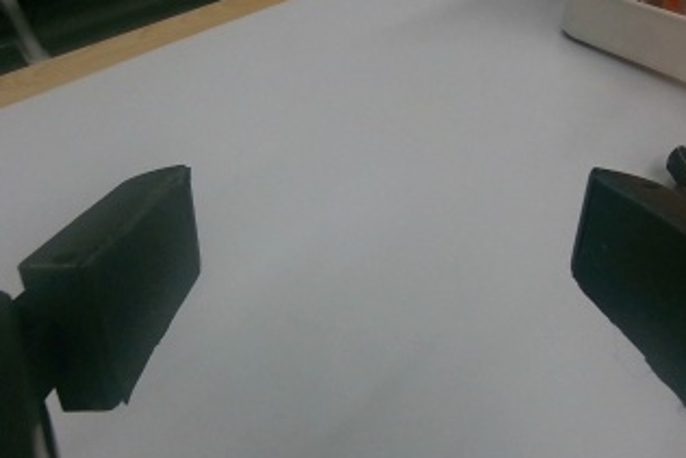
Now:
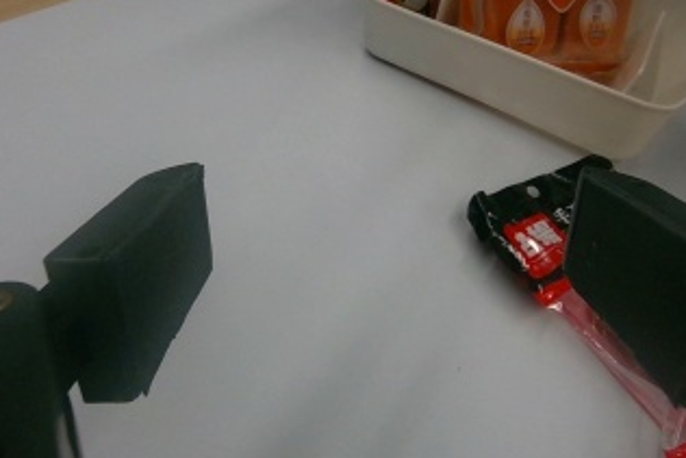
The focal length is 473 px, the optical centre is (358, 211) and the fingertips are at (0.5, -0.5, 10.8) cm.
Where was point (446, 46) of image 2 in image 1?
[648, 26]
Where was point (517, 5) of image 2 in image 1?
out of view
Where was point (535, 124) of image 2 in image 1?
out of view
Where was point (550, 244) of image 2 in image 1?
out of view
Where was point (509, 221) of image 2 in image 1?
out of view
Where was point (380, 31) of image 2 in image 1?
[582, 14]
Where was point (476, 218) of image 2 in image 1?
[675, 167]
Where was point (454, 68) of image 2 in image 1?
[653, 46]
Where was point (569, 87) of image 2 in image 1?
out of view
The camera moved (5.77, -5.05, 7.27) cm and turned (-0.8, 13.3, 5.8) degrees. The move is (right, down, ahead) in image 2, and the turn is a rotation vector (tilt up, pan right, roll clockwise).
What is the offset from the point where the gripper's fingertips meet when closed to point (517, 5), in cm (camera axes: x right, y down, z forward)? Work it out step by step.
Same point in image 1: out of view, so can't triangulate
Estimated depth ≈ 30.3 cm
Right of the camera ≈ 10.3 cm
Down from the camera ≈ -13.3 cm
Offset = (right, down, depth) - fingertips = (10.3, -13.3, 30.3) - (0.5, -0.5, 10.8) = (9.8, -12.8, 19.5) cm
Between the fingers? no
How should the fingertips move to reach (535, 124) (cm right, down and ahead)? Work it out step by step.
Same point in image 1: out of view, so can't triangulate
Estimated depth ≈ 32.3 cm
Right of the camera = (x - centre x) × depth / focal length = (535 - 358) × 32.3 / 473 = 12.1 cm
Down from the camera = (y - centre y) × depth / focal length = (124 - 211) × 32.3 / 473 = -5.9 cm
Offset = (right, down, depth) - fingertips = (12.1, -5.9, 32.3) - (0.5, -0.5, 10.8) = (11.6, -5.4, 21.5) cm
Between the fingers? no
